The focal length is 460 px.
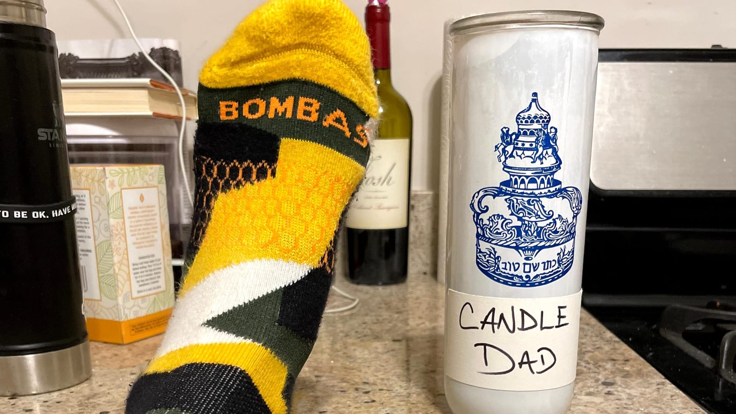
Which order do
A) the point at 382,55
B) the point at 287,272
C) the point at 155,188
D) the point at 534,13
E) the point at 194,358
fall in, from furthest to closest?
the point at 382,55, the point at 155,188, the point at 287,272, the point at 194,358, the point at 534,13

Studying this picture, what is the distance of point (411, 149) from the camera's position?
66 cm

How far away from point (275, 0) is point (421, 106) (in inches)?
13.6

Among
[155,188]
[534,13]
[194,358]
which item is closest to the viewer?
[534,13]

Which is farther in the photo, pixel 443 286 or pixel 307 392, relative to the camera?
pixel 443 286

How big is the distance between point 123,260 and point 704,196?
2.14ft

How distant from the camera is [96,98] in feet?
1.64

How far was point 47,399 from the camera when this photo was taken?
1.18 feet

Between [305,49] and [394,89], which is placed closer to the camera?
[305,49]

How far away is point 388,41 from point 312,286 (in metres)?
0.37

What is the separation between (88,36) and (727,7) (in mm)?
926

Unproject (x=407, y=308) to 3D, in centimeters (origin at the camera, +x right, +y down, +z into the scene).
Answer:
(5, 12, 56)

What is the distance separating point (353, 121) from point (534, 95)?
0.66 ft

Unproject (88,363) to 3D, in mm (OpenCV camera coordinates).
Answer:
(-242, 136, 394)

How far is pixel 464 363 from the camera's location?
294 mm

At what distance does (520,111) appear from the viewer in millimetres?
261

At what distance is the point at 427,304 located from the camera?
57 centimetres

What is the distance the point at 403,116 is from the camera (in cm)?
64

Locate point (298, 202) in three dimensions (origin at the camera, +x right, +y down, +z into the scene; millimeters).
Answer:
(-58, -4, 382)

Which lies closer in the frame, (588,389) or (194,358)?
(194,358)

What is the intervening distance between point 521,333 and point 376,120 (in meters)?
0.25

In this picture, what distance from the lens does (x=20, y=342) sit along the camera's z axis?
14.1 inches

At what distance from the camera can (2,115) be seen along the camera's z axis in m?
0.34
